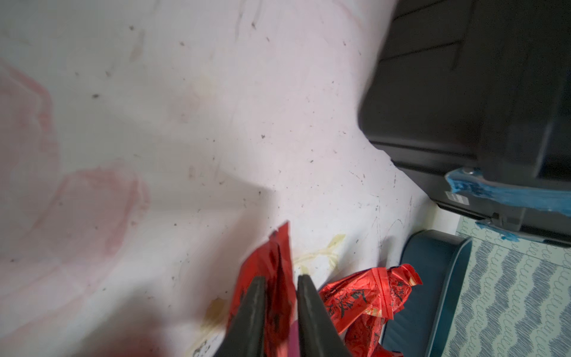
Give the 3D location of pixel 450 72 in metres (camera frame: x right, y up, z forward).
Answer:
(0.117, 0.066, 0.137)

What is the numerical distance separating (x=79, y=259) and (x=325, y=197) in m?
0.161

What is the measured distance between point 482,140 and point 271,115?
4.92 inches

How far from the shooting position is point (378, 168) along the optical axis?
0.235 meters

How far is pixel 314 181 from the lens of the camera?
0.560ft

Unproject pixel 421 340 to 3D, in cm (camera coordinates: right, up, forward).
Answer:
(21.0, -23.4, 30.0)

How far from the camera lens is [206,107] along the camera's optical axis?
10.7cm

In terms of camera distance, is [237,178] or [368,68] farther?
[368,68]

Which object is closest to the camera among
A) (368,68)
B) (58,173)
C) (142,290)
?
(58,173)

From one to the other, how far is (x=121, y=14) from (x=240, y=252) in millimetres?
130

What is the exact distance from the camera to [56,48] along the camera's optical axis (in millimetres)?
72

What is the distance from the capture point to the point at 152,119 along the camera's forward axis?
0.306ft

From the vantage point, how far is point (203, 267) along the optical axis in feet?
0.404

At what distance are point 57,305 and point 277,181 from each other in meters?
0.121

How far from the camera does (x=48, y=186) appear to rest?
77 millimetres

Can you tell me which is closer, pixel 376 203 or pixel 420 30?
pixel 420 30

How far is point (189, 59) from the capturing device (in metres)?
0.098
